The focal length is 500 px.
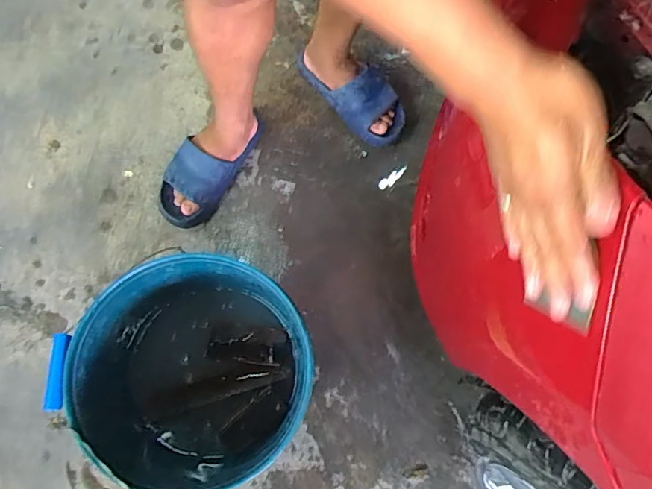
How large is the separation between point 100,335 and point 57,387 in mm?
89

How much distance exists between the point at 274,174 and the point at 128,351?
45.4 cm

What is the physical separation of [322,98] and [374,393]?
621 millimetres

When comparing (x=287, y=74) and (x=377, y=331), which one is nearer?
(x=377, y=331)

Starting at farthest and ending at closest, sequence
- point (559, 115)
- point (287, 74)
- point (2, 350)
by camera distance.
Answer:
1. point (287, 74)
2. point (2, 350)
3. point (559, 115)

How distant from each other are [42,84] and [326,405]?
0.926m

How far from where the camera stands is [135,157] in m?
1.073

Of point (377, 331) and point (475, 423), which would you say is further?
point (377, 331)

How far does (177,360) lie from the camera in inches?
33.71

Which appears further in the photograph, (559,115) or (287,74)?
(287,74)

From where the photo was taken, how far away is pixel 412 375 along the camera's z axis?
3.243 feet

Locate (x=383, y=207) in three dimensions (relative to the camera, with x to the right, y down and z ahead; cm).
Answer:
(12.2, -7.8, 106.4)

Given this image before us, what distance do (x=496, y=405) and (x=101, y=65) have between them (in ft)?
3.413

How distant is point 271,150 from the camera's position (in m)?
1.067

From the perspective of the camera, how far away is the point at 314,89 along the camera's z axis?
1.104 metres

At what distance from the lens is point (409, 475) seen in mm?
938

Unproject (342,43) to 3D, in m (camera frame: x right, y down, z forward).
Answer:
(0.033, -0.396, 0.994)

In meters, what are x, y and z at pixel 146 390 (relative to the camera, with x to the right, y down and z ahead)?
(-0.290, 0.237, 0.815)

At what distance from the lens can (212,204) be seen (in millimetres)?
1016

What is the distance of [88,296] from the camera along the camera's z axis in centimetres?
101.9

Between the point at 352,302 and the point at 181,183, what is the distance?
0.414 meters

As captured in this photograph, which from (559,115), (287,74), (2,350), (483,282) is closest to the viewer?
(559,115)

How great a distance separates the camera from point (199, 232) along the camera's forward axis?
40.50 inches
